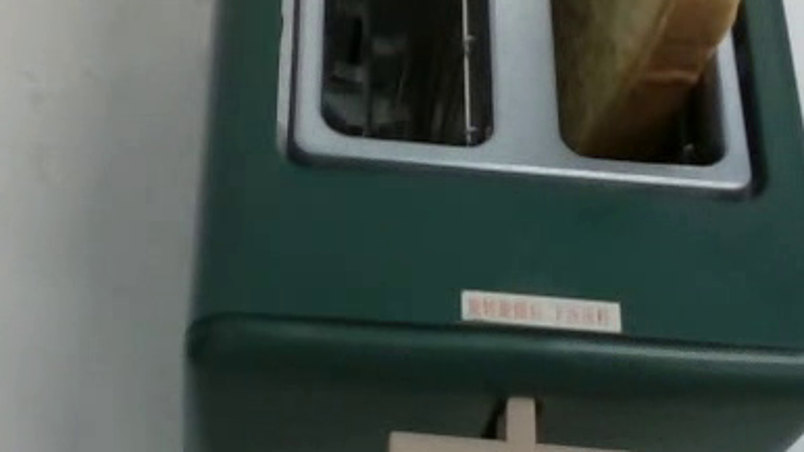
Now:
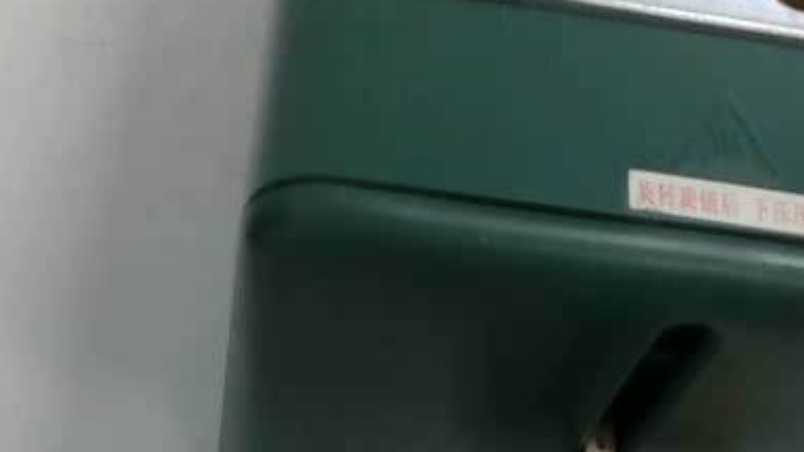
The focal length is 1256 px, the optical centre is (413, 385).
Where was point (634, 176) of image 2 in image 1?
[465, 295]
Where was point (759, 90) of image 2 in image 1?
[557, 221]
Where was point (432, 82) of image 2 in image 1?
[316, 235]
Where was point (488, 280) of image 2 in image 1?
[365, 376]
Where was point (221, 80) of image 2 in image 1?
[172, 173]
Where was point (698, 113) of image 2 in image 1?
[513, 243]
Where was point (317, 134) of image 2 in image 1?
[234, 281]
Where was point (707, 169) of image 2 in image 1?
[519, 285]
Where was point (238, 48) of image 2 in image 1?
[185, 144]
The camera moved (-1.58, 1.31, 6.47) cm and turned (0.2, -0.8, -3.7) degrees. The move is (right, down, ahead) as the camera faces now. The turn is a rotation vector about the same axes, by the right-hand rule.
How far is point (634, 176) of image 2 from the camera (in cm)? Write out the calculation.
In image 1: (465, 295)
Lens distortion: small
Corrected for the turn = (465, 295) rotated by (-0.2, 0.8, 3.7) degrees = (488, 303)
Parallax in x = 488 - 634 = -146 px
Pixels from centre = 488 - 413 = 75 px
Depth = (focal length · move right - pixels from centre · move ahead) / parallax = (1256 · (-1.58) - 75 · 6.47) / (-146) = (-1984.48 - 485.25) / (-146) = -2469.73 / (-146) = 16.9 cm
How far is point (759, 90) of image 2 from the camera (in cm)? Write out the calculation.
In image 1: (557, 221)
Lens distortion: small
Corrected for the turn = (557, 221) rotated by (-0.2, 0.8, 3.7) degrees = (585, 235)
Parallax in x = 585 - 759 = -174 px
Pixels from centre = 585 - 413 = 172 px
Depth = (focal length · move right - pixels from centre · move ahead) / parallax = (1256 · (-1.58) - 172 · 6.47) / (-174) = (-1984.48 - 1112.84) / (-174) = -3097.32 / (-174) = 17.8 cm
